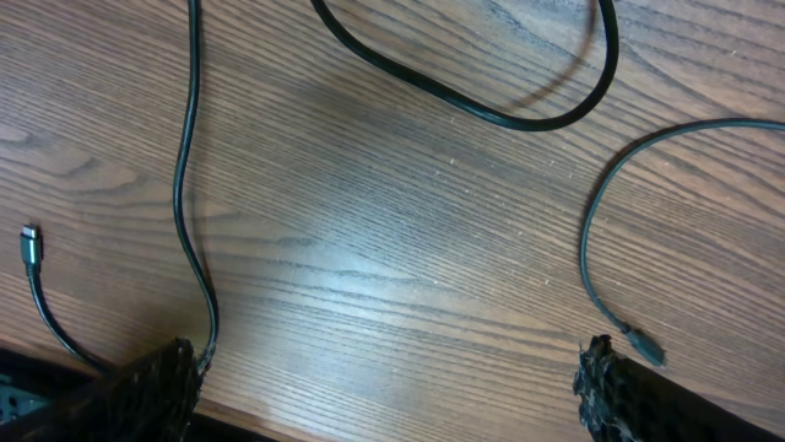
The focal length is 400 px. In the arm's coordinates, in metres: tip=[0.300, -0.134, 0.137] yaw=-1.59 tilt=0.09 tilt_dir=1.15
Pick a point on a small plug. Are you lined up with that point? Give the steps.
Small plug: pixel (31, 243)
Spot straight below the gripper: (414, 177)
Offset right in the picture ≈ -0.262 m
Offset up in the picture ≈ -0.057 m
Picture right, in the arm's axes = (cos(yaw), sin(yaw)) = (cos(-1.59), sin(-1.59)) = (-0.019, -1.000)
Picture up, in the arm's axes = (-sin(yaw), cos(yaw)) = (1.000, -0.019)
Move = offset right × picture right + offset up × picture up = -0.262 × (-0.019, -1.000) + (-0.057) × (1.000, -0.019) = (-0.052, 0.263) m
New position = tip + move = (0.300, -0.134) + (-0.052, 0.263) = (0.248, 0.129) m
Distance to move = √((-0.052)² + 0.263²) = 0.268 m
Lined up (within 0.02 m)? 0.268 ≥ 0.02, so no
